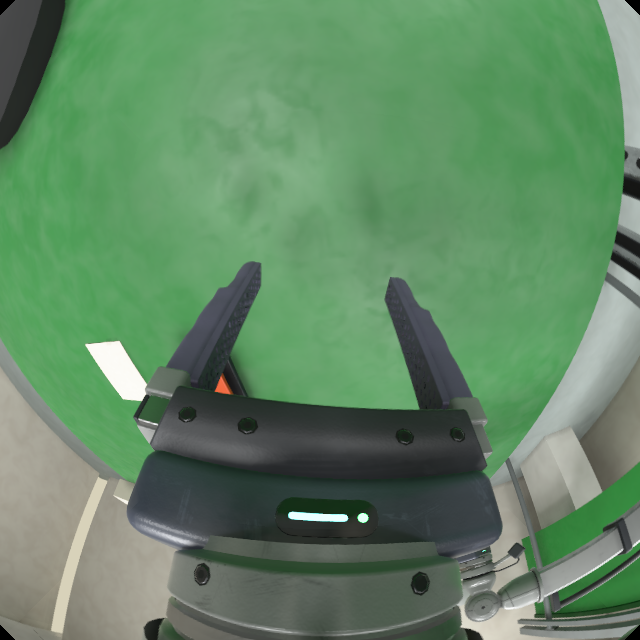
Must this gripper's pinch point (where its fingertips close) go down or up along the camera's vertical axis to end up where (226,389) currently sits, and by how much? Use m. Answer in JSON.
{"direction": "down", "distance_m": 0.099}

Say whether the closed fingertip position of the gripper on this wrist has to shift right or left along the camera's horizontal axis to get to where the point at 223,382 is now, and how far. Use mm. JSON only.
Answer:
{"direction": "left", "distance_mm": 104}

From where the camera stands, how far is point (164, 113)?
0.476 ft

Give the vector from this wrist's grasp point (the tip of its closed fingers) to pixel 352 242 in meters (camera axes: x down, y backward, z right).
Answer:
(-0.039, -0.045, 0.024)

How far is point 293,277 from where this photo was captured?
0.230 metres

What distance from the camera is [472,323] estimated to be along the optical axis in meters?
0.252

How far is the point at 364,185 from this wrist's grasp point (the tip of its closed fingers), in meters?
0.086

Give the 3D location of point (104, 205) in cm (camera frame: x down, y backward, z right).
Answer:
(-11.4, -18.6, -21.4)

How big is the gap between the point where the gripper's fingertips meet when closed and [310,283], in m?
0.068

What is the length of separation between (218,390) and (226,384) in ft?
0.048

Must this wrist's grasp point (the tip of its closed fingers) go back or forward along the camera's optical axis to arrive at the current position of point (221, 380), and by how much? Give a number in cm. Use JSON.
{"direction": "forward", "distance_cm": 9.3}

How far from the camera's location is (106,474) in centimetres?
329.9

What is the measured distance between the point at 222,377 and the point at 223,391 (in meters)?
0.021

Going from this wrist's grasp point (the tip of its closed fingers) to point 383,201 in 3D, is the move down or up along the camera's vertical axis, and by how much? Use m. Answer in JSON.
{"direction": "up", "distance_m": 0.068}

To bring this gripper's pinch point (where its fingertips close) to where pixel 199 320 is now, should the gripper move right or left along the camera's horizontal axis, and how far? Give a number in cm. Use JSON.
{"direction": "left", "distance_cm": 5.3}

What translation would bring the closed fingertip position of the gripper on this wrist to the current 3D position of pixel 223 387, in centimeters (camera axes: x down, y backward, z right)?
(9.7, -9.9, -10.6)

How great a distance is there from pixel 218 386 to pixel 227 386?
0.033 ft

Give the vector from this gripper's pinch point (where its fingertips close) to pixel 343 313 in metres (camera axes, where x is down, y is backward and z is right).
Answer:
(0.019, -0.083, 0.019)

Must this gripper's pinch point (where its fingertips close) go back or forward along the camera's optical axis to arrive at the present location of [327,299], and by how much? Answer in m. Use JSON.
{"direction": "forward", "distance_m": 0.076}

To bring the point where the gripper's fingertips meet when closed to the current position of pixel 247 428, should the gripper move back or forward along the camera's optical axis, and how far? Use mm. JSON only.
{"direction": "back", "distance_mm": 111}
